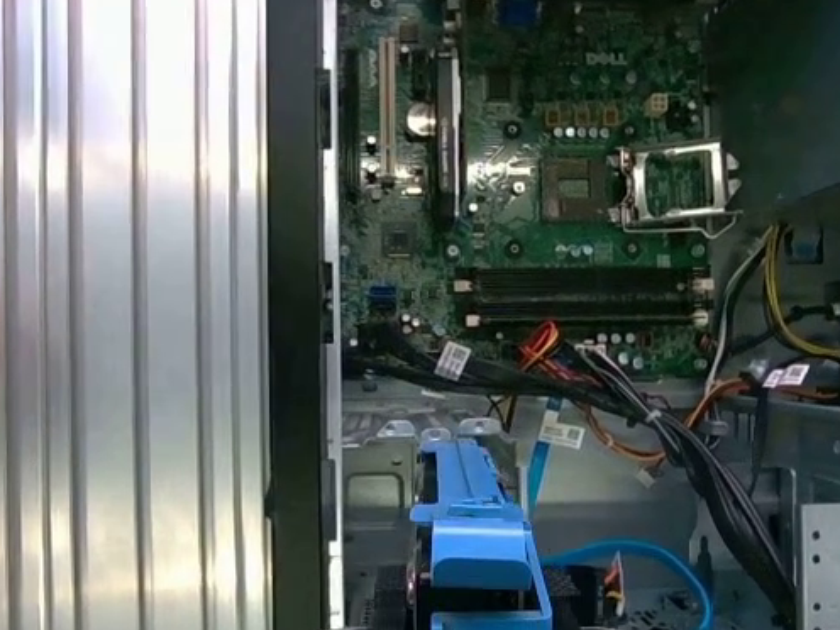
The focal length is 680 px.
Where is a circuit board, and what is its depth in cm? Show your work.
Location: (581, 85)
Opposite edges: (521, 26), (524, 336)
Size in pixels = sqrt((524 - 521)^2 + (336 - 26)^2) = 310 px
Real size ≈ 19.6 cm
Distance from the camera = focal length * real size / size in pixels = 680 * 19.6 / 310 = 43.0 cm
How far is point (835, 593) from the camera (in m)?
0.278
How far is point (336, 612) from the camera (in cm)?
26.1
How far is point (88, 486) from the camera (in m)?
0.419
